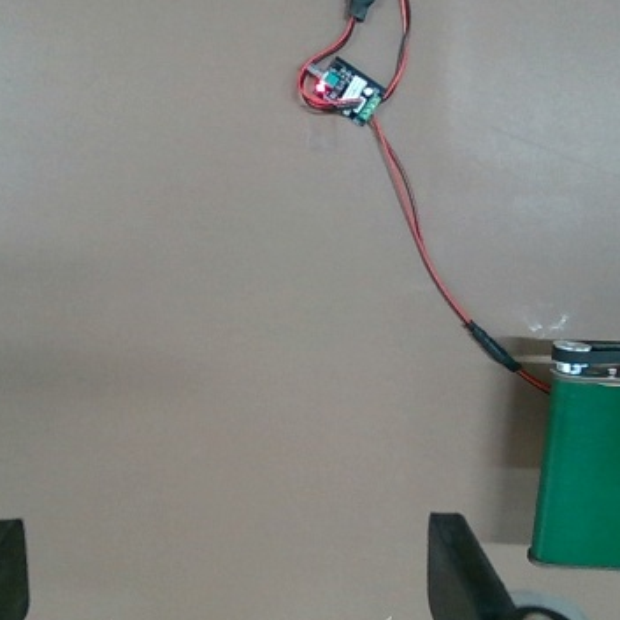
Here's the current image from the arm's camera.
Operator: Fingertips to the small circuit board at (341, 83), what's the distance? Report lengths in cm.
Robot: Roughly 43.9 cm.
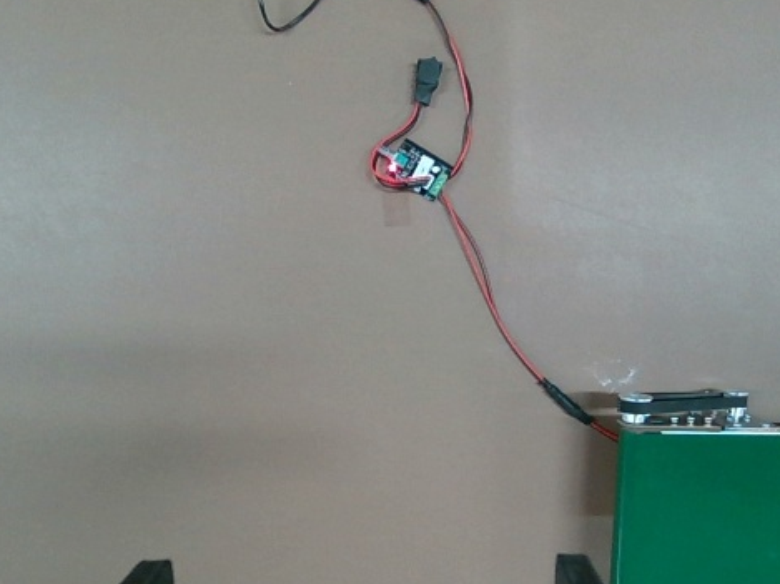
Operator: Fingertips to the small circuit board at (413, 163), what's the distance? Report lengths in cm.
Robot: Roughly 44.0 cm.
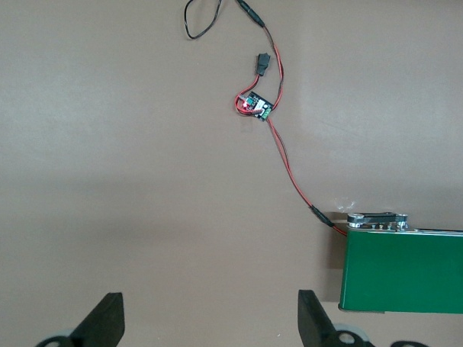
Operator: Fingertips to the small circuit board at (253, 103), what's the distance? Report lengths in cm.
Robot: Roughly 43.7 cm.
